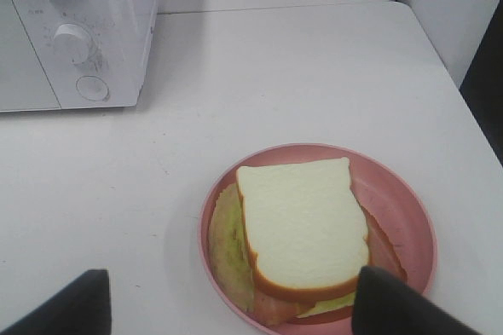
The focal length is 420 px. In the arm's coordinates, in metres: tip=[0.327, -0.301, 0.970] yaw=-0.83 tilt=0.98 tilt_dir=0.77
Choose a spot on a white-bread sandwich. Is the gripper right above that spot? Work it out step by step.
White-bread sandwich: pixel (299, 226)
Going straight down, the gripper lands: below the image
Gap right in the image: about 0.053 m
Gap up in the image: about 0.135 m
Image right, in the arm's axes = (cos(yaw), sin(yaw)) = (cos(-0.83), sin(-0.83)) = (0.675, -0.738)
Image up, in the arm's axes = (-sin(yaw), cos(yaw)) = (0.738, 0.675)
Move = gap right * image right + gap up * image up = 0.053 * (0.675, -0.738) + 0.135 * (0.738, 0.675) = (0.135, 0.052) m
New position = tip + move = (0.327, -0.301) + (0.135, 0.052) = (0.462, -0.249) m
Distance to move = sqrt(0.135^2 + 0.052^2) = 0.145 m
Lined up (within 0.02 m)? 0.145 >= 0.02, so no
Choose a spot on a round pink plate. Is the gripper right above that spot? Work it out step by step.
Round pink plate: pixel (407, 216)
Going straight down, the gripper lands: below the image
Gap right in the image: about 0.161 m
Gap up in the image: about 0.166 m
Image right, in the arm's axes = (cos(yaw), sin(yaw)) = (cos(-0.83), sin(-0.83)) = (0.675, -0.738)
Image up, in the arm's axes = (-sin(yaw), cos(yaw)) = (0.738, 0.675)
Move = gap right * image right + gap up * image up = 0.161 * (0.675, -0.738) + 0.166 * (0.738, 0.675) = (0.231, -0.007) m
New position = tip + move = (0.327, -0.301) + (0.231, -0.007) = (0.558, -0.308) m
Distance to move = sqrt(0.231^2 + (-0.007)^2) = 0.231 m
Lined up (within 0.02 m)? 0.231 >= 0.02, so no
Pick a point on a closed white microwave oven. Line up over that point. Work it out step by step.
Closed white microwave oven: pixel (53, 50)
Going straight down, the gripper lands: below the image
Gap right in the image: about -0.192 m
Gap up in the image: about 0.342 m
Image right, in the arm's axes = (cos(yaw), sin(yaw)) = (cos(-0.83), sin(-0.83)) = (0.675, -0.738)
Image up, in the arm's axes = (-sin(yaw), cos(yaw)) = (0.738, 0.675)
Move = gap right * image right + gap up * image up = -0.192 * (0.675, -0.738) + 0.342 * (0.738, 0.675) = (0.123, 0.373) m
New position = tip + move = (0.327, -0.301) + (0.123, 0.373) = (0.450, 0.072) m
Distance to move = sqrt(0.123^2 + 0.373^2) = 0.393 m
Already lined up (within 0.02 m)? 0.393 >= 0.02, so no
